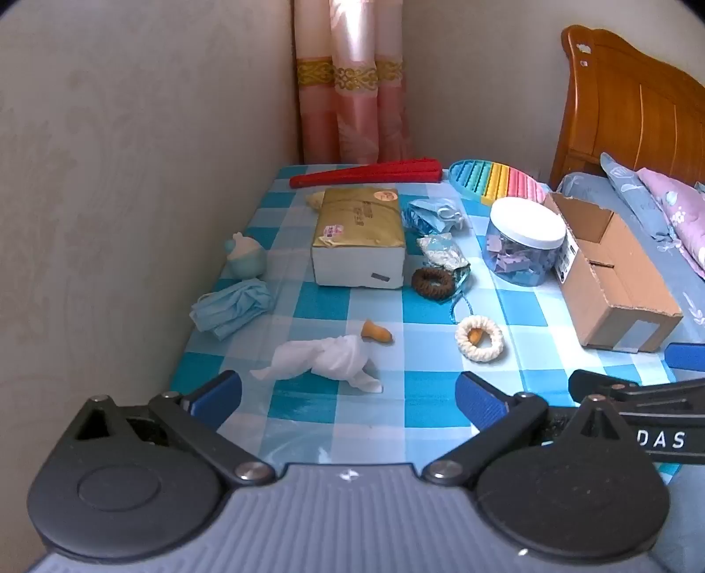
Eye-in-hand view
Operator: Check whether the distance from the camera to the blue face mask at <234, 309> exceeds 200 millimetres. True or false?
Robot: True
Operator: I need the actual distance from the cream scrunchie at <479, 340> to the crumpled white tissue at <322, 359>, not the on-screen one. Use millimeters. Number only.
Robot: 152
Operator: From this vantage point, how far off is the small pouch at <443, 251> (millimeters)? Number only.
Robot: 371
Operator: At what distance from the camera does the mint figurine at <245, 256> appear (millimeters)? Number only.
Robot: 350
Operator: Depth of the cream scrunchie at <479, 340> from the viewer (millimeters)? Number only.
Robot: 299
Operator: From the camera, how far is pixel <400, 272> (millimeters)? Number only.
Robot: 342
